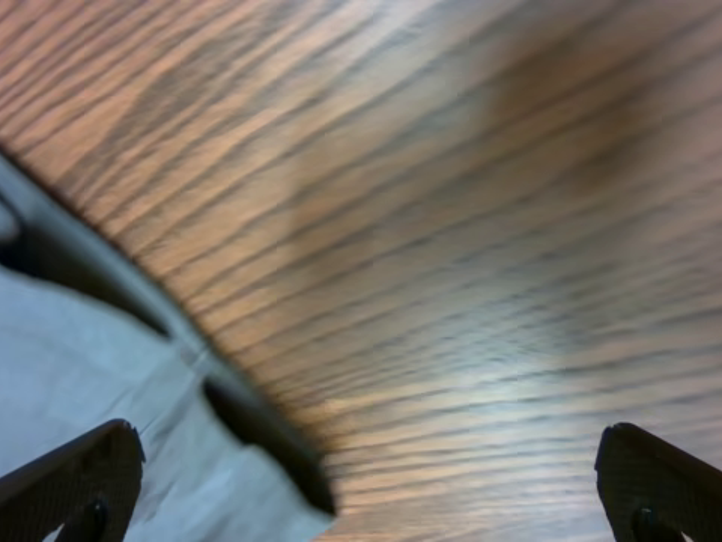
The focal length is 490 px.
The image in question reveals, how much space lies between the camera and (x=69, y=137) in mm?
156

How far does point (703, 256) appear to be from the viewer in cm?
12.6

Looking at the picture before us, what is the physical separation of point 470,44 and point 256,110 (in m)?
0.060

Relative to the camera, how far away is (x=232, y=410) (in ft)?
0.630

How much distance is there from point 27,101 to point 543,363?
0.182 metres

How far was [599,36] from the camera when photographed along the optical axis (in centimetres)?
11.1

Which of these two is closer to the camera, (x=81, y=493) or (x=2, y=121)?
(x=81, y=493)

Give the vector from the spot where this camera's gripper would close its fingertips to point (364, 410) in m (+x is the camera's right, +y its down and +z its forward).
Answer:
(0.000, 0.016, 0.081)

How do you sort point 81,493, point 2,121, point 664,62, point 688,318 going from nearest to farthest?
point 81,493
point 664,62
point 688,318
point 2,121

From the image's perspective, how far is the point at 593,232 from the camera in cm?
13.1

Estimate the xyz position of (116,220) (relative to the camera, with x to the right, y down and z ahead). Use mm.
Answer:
(-83, -17, 166)

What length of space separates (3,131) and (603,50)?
18.1cm

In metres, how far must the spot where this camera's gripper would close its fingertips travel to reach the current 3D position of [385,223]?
0.069

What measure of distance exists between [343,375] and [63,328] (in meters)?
0.114

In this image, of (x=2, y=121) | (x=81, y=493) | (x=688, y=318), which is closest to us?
(x=81, y=493)

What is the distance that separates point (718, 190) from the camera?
119 mm

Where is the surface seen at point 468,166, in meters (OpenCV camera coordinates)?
(0.029, -0.028, 0.131)

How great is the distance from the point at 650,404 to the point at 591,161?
0.080 meters

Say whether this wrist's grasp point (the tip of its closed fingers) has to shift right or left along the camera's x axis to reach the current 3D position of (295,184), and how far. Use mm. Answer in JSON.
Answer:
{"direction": "left", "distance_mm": 21}

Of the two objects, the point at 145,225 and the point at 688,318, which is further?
the point at 145,225

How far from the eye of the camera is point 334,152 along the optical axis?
0.138 meters

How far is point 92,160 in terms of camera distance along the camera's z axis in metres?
0.158

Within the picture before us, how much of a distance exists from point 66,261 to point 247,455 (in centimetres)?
10.2

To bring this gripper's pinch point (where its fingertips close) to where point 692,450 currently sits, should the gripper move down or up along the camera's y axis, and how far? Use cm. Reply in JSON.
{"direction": "down", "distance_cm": 2.3}

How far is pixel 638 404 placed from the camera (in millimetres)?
149

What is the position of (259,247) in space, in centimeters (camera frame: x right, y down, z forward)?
(-3.2, -0.7, 15.7)

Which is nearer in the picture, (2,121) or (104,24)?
(104,24)
